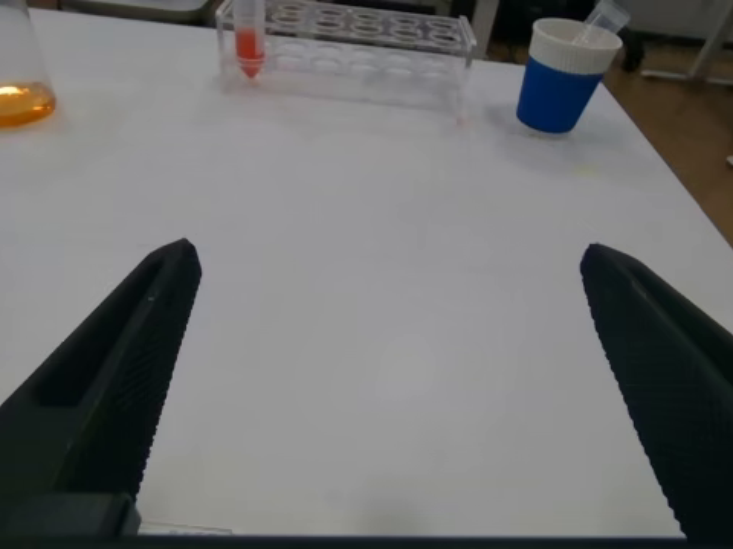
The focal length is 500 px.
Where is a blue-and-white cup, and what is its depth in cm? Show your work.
Location: (565, 66)
Opposite edges: (526, 69), (598, 84)
Apparent size = √((598 − 526)² + (84 − 69)²) = 74 px
Physical size ≈ 6.4 cm
Distance from the camera = focal length × physical size / apparent size = 500 × 6.4 / 74 = 43.2 cm
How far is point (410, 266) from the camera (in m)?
0.338
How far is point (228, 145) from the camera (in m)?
0.424
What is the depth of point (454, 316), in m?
0.309
